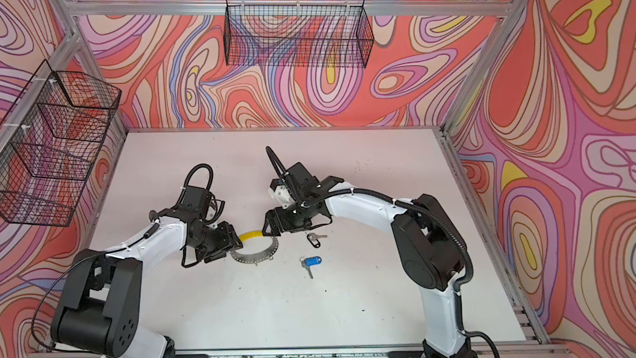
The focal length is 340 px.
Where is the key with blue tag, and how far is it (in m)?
(315, 260), 0.919 m
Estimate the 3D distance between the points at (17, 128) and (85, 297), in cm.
44.0
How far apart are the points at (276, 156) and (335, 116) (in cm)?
52.4
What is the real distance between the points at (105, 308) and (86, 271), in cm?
5.6
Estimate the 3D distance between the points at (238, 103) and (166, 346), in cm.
79.4
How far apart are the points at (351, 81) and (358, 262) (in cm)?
59.0
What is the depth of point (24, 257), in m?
0.77
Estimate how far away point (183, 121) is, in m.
1.25
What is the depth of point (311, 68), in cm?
111.2
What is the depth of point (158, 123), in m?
1.26
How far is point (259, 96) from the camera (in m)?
1.19
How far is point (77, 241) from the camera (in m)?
0.98
